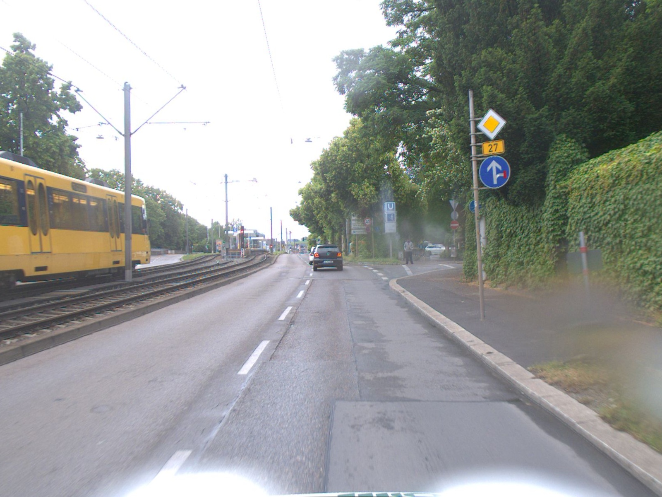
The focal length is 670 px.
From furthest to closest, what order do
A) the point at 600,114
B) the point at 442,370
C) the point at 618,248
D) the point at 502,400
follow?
1. the point at 600,114
2. the point at 618,248
3. the point at 442,370
4. the point at 502,400

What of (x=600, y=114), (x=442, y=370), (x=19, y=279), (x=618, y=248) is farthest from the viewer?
(x=19, y=279)

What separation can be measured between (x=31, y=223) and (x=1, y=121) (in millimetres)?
34639

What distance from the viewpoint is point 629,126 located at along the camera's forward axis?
15.3 metres

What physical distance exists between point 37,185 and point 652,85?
16668mm

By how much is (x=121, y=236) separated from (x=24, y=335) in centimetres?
1647

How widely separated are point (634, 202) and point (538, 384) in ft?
19.2

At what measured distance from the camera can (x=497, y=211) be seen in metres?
20.6

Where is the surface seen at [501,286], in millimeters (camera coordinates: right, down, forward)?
(5087, 1075, 19735)

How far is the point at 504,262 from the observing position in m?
19.8

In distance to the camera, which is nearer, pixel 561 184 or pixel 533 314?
pixel 533 314

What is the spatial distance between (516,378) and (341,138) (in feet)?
194

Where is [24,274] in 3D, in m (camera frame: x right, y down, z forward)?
(-8.36, 0.67, 18.58)

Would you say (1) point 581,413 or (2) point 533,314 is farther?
(2) point 533,314

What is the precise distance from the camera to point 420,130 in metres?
28.6

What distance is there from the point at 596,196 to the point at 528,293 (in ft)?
14.1

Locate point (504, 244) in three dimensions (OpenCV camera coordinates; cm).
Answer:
(528, -12, 2014)

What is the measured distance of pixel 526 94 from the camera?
53.2 ft

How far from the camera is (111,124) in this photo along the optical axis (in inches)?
1036

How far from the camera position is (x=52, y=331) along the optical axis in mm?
12313

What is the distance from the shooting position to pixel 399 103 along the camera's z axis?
95.0 ft

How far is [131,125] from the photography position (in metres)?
26.3
